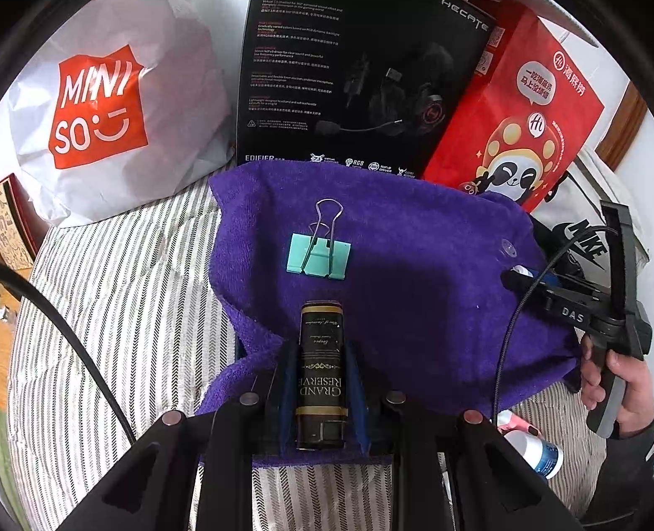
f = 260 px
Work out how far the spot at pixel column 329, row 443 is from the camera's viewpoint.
The camera is 0.093 meters from the spot at pixel column 329, row 443.
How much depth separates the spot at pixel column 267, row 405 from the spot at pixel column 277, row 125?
Looks like 0.136 meters.
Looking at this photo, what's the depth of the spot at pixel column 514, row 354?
It's 0.182 meters away.
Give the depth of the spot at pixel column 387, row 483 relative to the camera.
It's roughly 0.113 meters from the lens.
